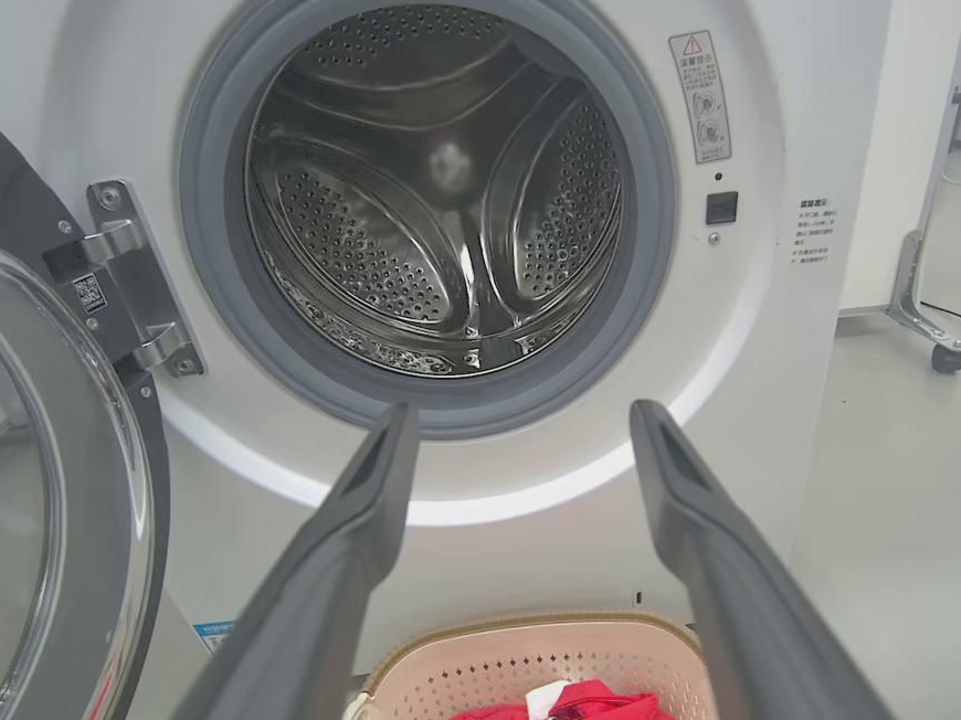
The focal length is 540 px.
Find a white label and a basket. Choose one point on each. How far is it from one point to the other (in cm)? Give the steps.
White label: at (694, 53), depth: about 33.1 cm
Basket: at (467, 666), depth: about 47.7 cm
Gap across the image: about 48.8 cm
Depth gap = 47.7 - 33.1 = 14.6 cm
Total distance = sqrt(gap across the image^2 + depth gap^2) = sqrt(48.8^2 + 14.6^2) = 50.9 cm
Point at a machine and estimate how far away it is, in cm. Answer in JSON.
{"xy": [449, 169], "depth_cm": 42.0}
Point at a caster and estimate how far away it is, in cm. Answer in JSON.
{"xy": [949, 359], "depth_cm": 98.2}
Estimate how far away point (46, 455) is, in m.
0.256
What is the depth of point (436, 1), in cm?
31.0
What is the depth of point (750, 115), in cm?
34.5
